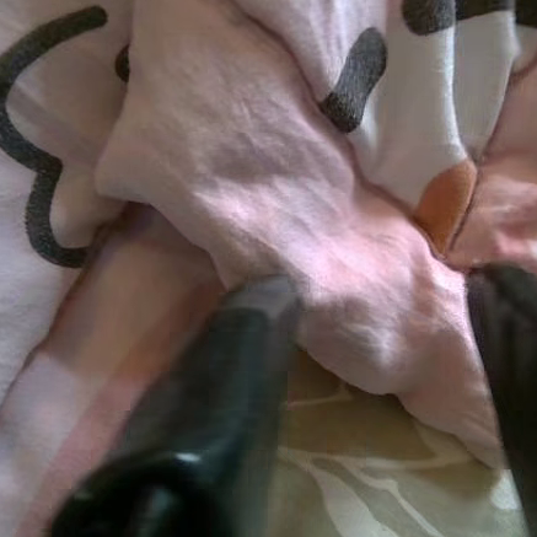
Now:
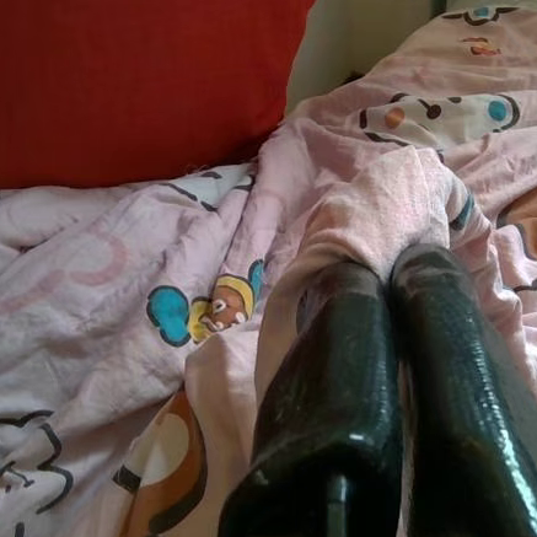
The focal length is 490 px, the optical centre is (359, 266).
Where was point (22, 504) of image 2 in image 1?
out of view
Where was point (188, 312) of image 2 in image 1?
out of view
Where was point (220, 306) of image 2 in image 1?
out of view
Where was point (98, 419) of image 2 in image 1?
out of view
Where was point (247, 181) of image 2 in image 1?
out of view
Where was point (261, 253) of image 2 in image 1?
out of view
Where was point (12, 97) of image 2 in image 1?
out of view
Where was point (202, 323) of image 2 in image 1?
out of view
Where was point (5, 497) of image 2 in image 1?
out of view
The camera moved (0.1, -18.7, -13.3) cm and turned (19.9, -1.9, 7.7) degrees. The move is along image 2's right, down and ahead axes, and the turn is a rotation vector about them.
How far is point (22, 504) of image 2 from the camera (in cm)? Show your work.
Match in image 1: out of view, so can't triangulate
Depth ≈ 29.5 cm
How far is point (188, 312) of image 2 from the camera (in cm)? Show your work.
Match in image 1: out of view, so can't triangulate
Depth ≈ 37.8 cm
